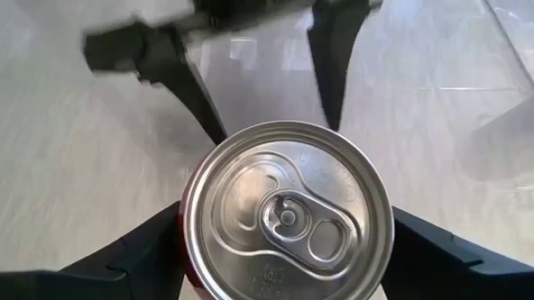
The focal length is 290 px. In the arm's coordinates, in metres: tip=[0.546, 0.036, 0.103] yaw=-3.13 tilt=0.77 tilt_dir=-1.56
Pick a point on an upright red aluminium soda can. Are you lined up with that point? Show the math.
Upright red aluminium soda can: pixel (286, 221)
Going straight down, the gripper lands at: (278, 212)
Gap right in the image ≈ 0.002 m
Gap up in the image ≈ -0.006 m
Image right, in the arm's axes = (cos(yaw), sin(yaw)) = (cos(-3.13), sin(-3.13)) = (-1.000, -0.012)
Image up, in the arm's axes = (-sin(yaw), cos(yaw)) = (0.012, -1.000)
Move = gap right * image right + gap up * image up = 0.002 * (-1.000, -0.012) + (-0.006) * (0.012, -1.000) = (-0.002, 0.006) m
New position = tip + move = (0.546, 0.036) + (-0.002, 0.006) = (0.544, 0.042) m
Distance to move = sqrt((-0.002)^2 + 0.006^2) = 0.006 m
Lined up (within 0.02 m)? 0.006 < 0.02, so yes
